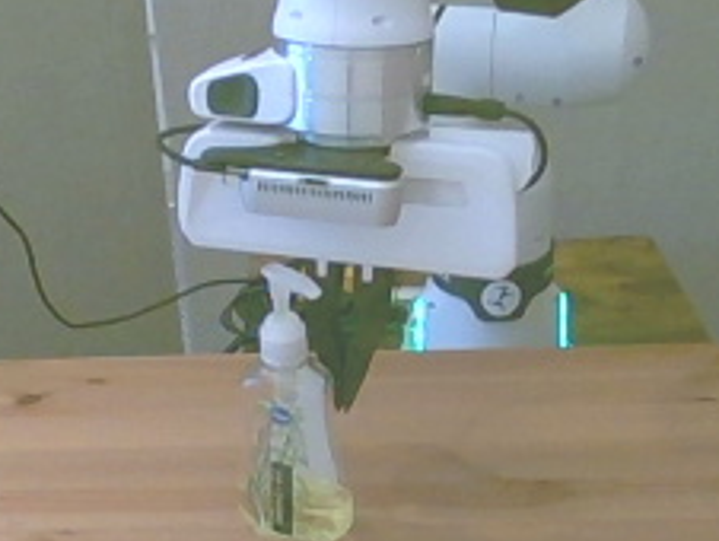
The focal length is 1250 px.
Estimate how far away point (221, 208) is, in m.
0.720
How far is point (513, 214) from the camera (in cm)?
67.3
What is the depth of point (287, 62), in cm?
64.9
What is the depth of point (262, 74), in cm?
65.9
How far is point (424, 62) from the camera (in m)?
0.657
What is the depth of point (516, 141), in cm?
66.6
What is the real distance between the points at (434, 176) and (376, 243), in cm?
5.0
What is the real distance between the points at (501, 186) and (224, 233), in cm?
16.4
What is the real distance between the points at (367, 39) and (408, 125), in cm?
5.4
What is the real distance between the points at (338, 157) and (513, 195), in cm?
9.6
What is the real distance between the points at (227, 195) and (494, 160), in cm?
15.5
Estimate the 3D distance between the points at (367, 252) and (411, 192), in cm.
4.3
